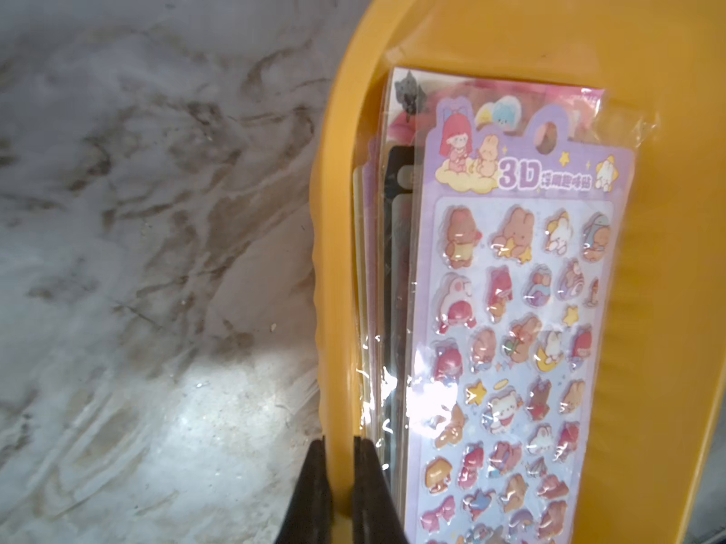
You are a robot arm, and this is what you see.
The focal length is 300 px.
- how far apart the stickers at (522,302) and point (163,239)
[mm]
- 137 millimetres
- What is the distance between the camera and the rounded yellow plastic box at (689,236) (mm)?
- 130 millimetres
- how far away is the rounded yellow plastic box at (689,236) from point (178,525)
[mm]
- 237 millimetres
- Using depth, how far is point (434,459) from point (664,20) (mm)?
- 163 millimetres
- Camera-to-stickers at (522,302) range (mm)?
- 123 millimetres
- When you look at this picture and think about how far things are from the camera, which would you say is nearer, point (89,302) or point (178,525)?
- point (89,302)
